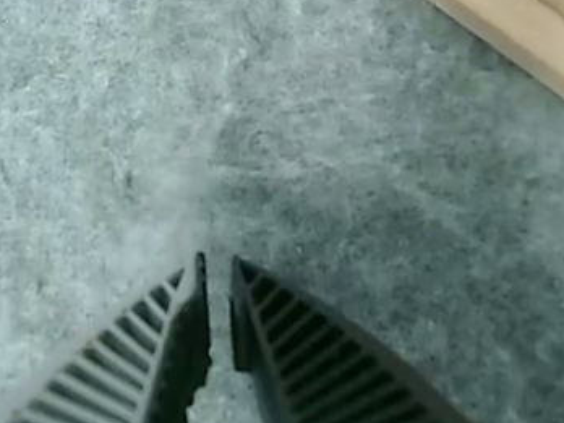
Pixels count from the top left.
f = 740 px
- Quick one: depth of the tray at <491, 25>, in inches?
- roughly 5.3 in
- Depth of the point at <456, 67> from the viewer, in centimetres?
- roughly 13.7 cm
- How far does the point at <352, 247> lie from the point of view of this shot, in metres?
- roughly 0.136 m
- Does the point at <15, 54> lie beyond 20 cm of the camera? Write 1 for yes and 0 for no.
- 0
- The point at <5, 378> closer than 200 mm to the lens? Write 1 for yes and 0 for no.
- 1
